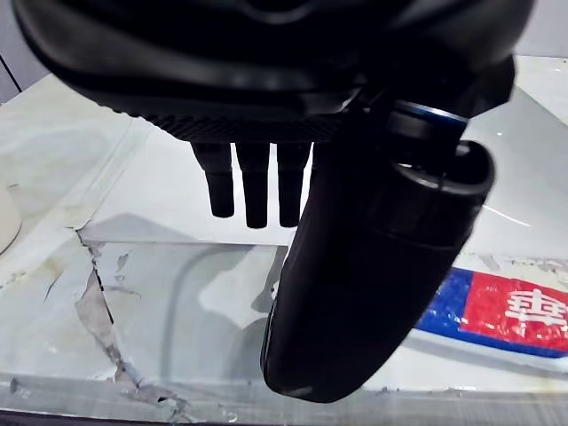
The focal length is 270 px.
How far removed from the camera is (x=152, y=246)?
0.186 m

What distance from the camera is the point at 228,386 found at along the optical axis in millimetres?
126

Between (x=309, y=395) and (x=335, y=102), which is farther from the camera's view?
(x=309, y=395)

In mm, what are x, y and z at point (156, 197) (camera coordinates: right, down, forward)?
(-116, -23, 225)

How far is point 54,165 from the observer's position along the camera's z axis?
0.833 feet

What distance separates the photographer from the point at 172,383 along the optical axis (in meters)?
0.127

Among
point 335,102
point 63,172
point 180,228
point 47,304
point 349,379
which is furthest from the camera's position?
point 63,172

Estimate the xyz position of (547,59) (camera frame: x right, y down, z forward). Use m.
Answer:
(0.436, -0.286, 0.447)

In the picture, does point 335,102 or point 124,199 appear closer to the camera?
point 335,102

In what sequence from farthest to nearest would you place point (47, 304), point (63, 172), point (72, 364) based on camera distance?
point (63, 172) → point (47, 304) → point (72, 364)

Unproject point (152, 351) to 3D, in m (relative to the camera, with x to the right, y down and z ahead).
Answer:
(-0.073, 0.064, 0.136)

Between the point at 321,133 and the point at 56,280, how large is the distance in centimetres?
19.0

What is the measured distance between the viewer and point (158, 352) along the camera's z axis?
0.136 meters

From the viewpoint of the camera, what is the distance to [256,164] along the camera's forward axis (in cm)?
12.3

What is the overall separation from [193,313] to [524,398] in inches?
6.72

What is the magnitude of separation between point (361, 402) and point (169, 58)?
145mm

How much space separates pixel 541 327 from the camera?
0.428 ft

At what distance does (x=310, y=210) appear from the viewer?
0.069m

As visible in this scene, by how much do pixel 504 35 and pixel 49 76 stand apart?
63.4cm

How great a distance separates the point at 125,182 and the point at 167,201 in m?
0.050

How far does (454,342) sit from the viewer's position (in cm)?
14.1

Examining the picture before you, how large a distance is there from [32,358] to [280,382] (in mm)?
131
